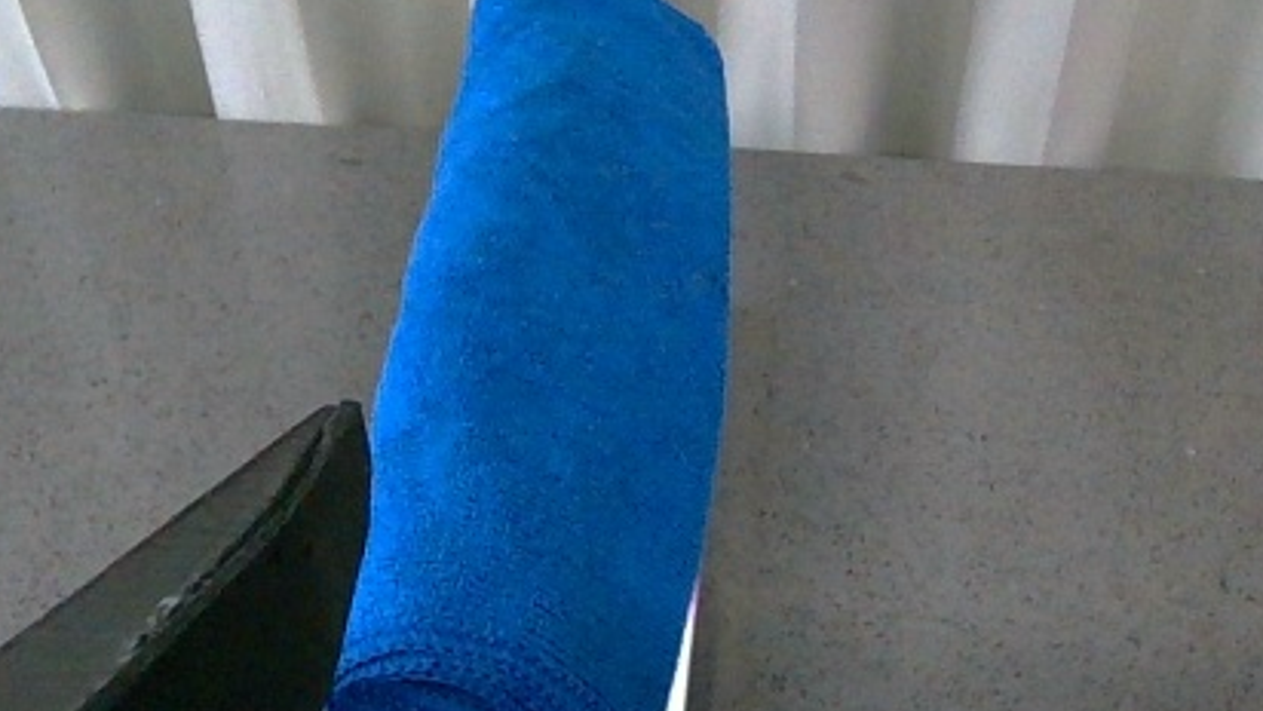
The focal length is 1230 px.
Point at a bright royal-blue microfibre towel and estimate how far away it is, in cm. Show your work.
Position in the image: (550, 393)
Edge pixels: (391, 347), (720, 402)
Size in the image = √((720 − 391)² + (402 − 347)²) = 334 px
Physical size ≈ 8.8 cm
Depth = focal length × physical size ÷ size in the image = 1230 × 8.8 ÷ 334 = 32.4 cm
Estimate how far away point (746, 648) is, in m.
0.420
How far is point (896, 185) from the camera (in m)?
0.697
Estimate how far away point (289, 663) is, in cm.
8.6
